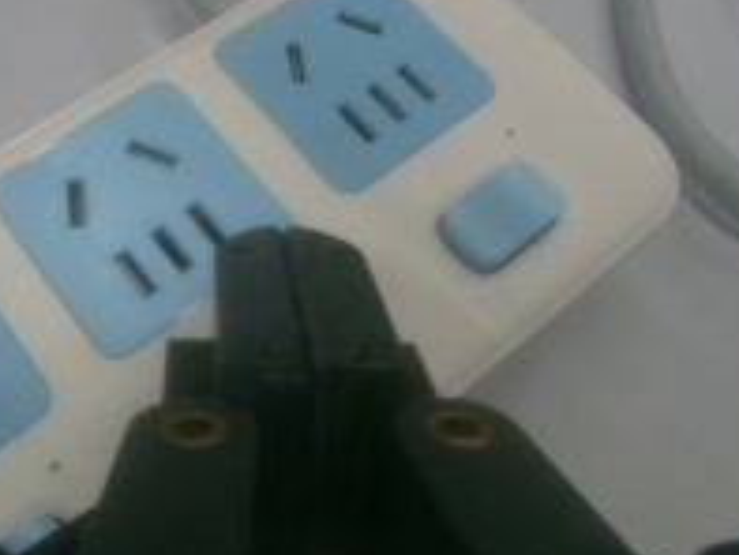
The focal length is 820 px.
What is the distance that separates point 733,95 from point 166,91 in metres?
0.12

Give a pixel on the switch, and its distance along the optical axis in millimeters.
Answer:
(497, 219), 126 millimeters

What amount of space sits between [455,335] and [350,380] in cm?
4.4

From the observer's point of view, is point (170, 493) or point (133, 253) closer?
point (170, 493)

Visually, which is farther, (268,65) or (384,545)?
(268,65)

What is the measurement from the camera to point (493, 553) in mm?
59

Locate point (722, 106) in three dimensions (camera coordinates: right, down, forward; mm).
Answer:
(70, -35, 182)

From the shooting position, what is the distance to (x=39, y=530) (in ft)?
0.32

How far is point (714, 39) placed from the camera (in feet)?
0.62

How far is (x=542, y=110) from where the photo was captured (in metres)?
0.14

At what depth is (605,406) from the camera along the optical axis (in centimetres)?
15.3

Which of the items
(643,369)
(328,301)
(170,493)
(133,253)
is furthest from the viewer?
(643,369)

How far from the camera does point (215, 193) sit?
0.12 metres

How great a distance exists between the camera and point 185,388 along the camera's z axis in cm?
8.3

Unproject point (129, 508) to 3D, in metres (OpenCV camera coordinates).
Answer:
(-0.018, 0.018, 0.060)

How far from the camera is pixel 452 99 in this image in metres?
0.13

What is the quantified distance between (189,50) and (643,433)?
0.10 m

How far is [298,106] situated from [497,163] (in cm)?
3.2
